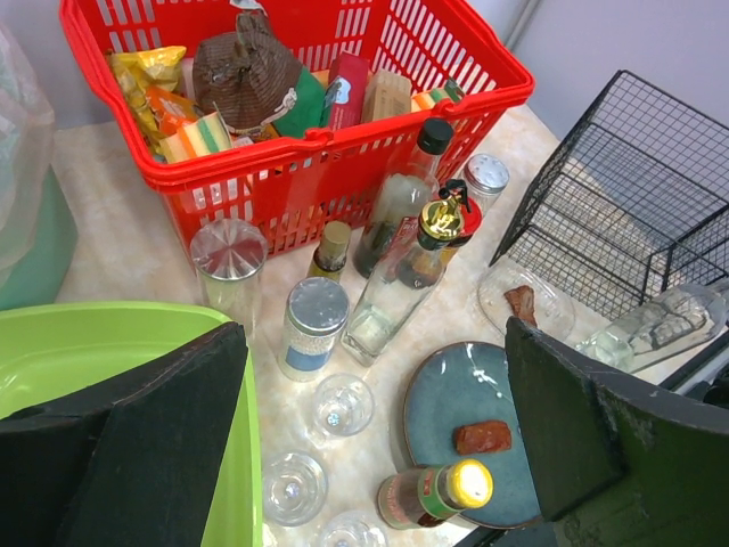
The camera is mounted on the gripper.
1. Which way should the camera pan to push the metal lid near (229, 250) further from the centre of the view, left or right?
Right.
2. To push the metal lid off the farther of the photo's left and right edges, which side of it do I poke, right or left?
Left.
